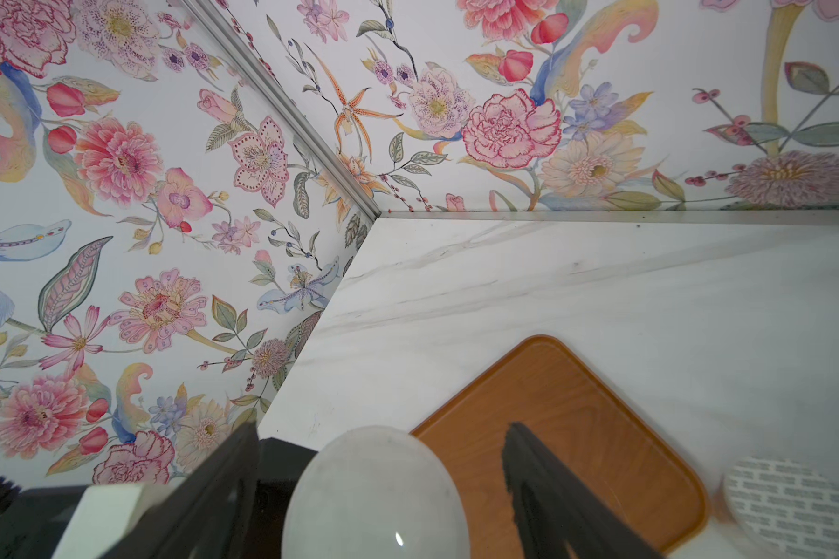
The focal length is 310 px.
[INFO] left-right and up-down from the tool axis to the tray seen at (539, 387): Right by 20.3 centimetres, then down by 22.4 centimetres.
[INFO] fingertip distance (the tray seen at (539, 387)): 38.6 centimetres.
